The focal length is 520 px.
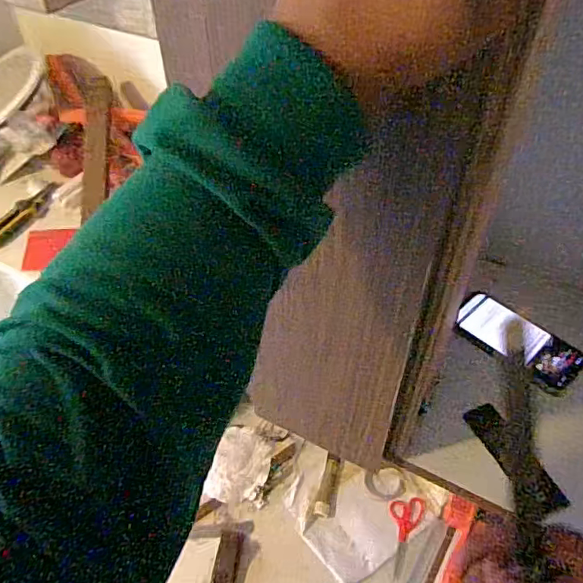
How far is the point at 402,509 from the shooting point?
1.09 metres

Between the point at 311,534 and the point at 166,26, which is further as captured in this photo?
the point at 311,534

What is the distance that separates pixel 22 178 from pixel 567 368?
89.6cm

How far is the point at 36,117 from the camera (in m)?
0.87

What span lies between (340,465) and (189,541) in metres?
0.36

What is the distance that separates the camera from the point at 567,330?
0.64 meters

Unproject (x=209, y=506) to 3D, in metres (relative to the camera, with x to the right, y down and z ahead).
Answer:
(-0.177, 0.468, 1.097)

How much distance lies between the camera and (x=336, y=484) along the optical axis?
112.7 cm

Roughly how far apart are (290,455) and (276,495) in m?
0.10

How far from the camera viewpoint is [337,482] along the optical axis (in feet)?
3.70

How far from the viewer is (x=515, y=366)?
2.042 feet

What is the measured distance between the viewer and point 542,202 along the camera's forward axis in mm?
630

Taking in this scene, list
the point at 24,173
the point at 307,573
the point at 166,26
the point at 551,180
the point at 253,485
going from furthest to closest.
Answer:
the point at 253,485
the point at 307,573
the point at 24,173
the point at 551,180
the point at 166,26

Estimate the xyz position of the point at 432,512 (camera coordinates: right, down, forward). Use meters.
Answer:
(0.305, 0.478, 1.077)

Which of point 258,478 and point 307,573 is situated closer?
point 307,573

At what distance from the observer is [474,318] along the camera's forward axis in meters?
0.67

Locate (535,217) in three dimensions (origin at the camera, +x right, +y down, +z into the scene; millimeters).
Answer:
(302, -90, 638)

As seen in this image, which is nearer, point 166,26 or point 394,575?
point 166,26

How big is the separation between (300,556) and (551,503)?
684 millimetres

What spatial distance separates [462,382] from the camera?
2.017 feet

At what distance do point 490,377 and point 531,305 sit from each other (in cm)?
12.0

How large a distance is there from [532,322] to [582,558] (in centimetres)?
33.9

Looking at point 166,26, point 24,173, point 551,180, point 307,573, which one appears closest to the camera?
point 166,26
